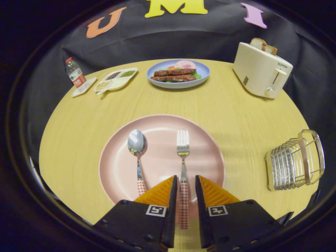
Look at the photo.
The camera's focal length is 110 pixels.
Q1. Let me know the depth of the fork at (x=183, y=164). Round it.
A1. 16 cm or so.

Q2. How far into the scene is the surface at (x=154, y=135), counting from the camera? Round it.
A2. Approximately 21 cm.

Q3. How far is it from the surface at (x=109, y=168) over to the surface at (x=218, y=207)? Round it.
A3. About 18 cm apart.

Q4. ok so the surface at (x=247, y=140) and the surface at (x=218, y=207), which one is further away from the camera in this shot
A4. The more distant is the surface at (x=247, y=140).

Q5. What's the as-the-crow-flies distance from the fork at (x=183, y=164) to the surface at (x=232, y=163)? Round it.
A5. Estimated: 8 cm.

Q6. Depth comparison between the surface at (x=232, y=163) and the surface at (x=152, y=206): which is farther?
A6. The surface at (x=232, y=163) sits farther back.

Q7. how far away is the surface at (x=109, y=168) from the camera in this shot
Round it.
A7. Roughly 16 cm from the viewpoint.

